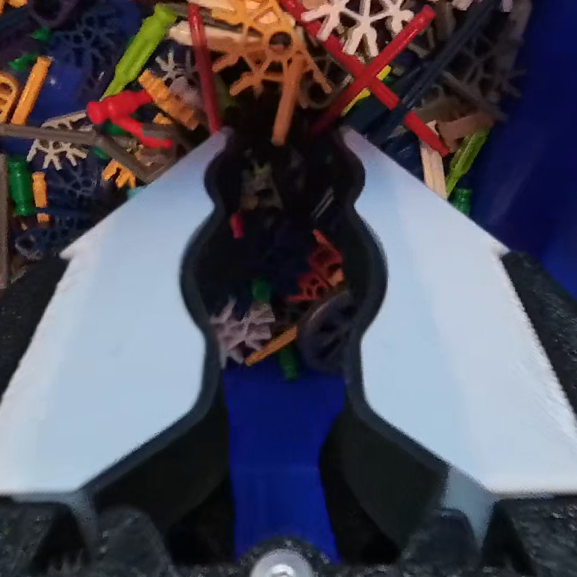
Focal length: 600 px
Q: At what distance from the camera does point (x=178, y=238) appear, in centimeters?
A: 9.8
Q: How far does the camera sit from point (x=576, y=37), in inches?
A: 5.6
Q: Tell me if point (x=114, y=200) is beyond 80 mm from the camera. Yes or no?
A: yes
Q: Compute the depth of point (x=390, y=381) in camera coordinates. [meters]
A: 0.076
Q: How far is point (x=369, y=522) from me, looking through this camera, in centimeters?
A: 17.5
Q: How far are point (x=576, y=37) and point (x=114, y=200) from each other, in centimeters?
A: 13.3
